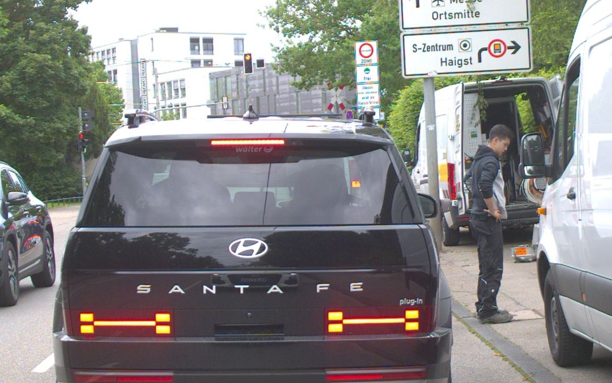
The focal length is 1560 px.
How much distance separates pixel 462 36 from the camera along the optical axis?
24.0 metres

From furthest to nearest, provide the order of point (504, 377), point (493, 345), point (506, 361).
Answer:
point (493, 345) → point (506, 361) → point (504, 377)

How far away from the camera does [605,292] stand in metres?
9.27

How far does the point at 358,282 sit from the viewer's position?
22.0 ft

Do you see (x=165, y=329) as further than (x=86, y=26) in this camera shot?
No

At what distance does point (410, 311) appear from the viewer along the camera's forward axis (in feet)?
21.5

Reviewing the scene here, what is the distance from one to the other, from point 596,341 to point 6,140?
52749mm

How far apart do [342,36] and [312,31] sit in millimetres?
1250

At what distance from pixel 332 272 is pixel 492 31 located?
17.7 m

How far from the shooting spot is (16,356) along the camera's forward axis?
12.3 meters

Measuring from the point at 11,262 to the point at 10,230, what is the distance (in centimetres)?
34

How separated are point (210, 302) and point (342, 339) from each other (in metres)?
0.63

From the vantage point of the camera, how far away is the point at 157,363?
6701 millimetres

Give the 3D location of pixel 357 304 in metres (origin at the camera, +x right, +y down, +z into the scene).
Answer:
(0.22, 0.47, 6.59)

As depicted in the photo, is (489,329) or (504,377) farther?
(489,329)

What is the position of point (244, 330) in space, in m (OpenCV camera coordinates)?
(-0.26, 0.59, 6.66)

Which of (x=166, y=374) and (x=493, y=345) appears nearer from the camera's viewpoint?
(x=166, y=374)

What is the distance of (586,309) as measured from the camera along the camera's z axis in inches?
392

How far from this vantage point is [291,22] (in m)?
63.8

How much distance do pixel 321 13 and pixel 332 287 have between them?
57.8 metres

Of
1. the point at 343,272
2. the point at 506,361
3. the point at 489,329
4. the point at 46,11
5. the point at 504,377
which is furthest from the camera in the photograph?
the point at 46,11

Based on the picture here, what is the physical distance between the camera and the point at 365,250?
21.9 ft

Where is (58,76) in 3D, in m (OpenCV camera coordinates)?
(-9.47, -4.39, 59.63)
